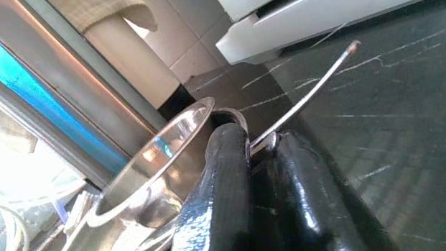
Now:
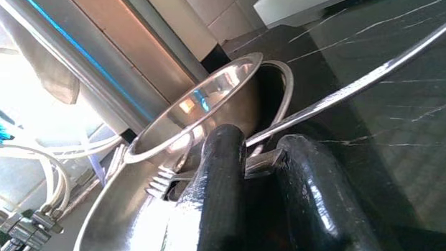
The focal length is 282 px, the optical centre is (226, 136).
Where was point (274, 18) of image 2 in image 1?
[235, 57]
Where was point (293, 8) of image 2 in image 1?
[251, 49]
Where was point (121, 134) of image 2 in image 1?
[85, 179]
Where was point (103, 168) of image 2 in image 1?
[67, 212]
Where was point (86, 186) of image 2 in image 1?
[50, 232]
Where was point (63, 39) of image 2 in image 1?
[14, 98]
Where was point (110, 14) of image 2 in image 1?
[62, 72]
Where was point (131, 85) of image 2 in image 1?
[87, 139]
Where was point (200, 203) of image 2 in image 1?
on the gripper
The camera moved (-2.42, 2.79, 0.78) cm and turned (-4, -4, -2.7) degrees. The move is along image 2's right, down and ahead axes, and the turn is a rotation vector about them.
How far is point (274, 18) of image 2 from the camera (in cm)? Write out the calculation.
In image 1: (235, 57)
Lens distortion: small
With the camera's turn undone = (235, 57) rotated by (4, 4, 2.7) degrees = (260, 36)
Disparity in y = 36 − 18 = 18 px
Pixels from centre = 36 − 136 = -100 px
Depth = (focal length × move down − pixels from centre × move ahead) ÷ disparity = (282 × 2.79 − (-100) × 0.78) ÷ 18 = (786.78 − (-78)) ÷ 18 = 864.78 ÷ 18 = 48.0 cm
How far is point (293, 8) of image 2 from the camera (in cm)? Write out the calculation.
In image 1: (251, 49)
Lens distortion: small
With the camera's turn undone = (251, 49) rotated by (4, 4, 2.7) degrees = (277, 28)
Disparity in y = 28 − 8 = 20 px
Pixels from centre = 28 − 136 = -108 px
Depth = (focal length × move down − pixels from centre × move ahead) ÷ disparity = (282 × 2.79 − (-108) × 0.78) ÷ 20 = (786.78 − (-84.24)) ÷ 20 = 871.02 ÷ 20 = 43.6 cm
